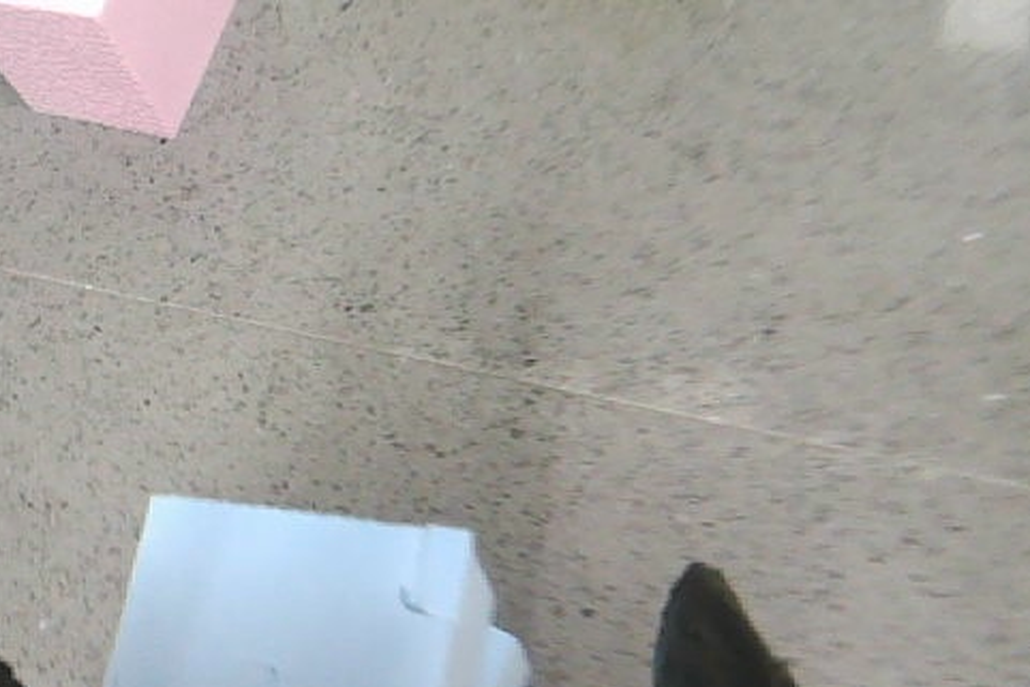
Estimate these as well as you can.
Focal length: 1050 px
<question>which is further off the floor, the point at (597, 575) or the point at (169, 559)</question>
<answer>The point at (169, 559)</answer>
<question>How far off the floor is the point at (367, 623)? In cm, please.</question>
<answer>About 11.8cm</answer>
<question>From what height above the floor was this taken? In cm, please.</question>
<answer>About 28.8cm</answer>
